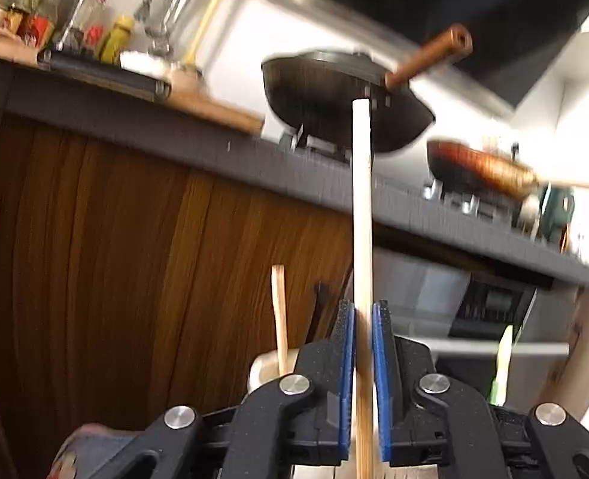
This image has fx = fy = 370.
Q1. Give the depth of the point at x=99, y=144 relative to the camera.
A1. 34.5 cm

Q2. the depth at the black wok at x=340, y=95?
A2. 56.0 cm

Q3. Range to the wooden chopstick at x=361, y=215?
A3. 12.7 cm

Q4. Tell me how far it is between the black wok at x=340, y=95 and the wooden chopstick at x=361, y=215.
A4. 48.9 cm

